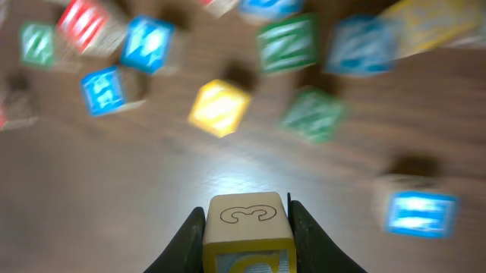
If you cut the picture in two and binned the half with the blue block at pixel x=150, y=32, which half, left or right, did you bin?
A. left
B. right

A. left

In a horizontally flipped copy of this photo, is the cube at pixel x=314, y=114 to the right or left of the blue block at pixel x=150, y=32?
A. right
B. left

B. left

